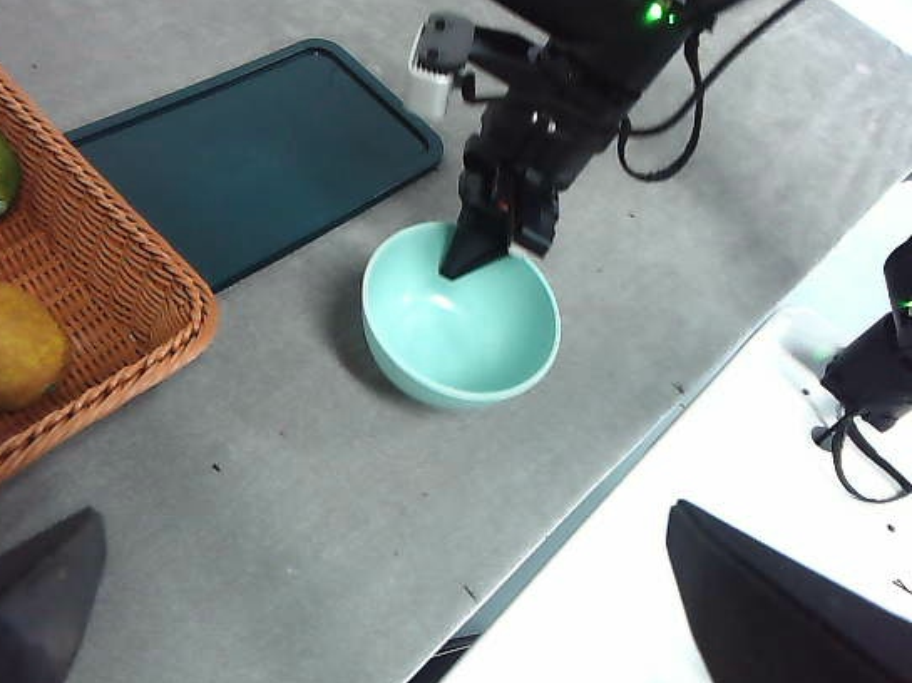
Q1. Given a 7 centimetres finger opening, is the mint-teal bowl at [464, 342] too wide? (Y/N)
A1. Y

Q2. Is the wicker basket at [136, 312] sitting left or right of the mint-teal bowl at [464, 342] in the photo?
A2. Left

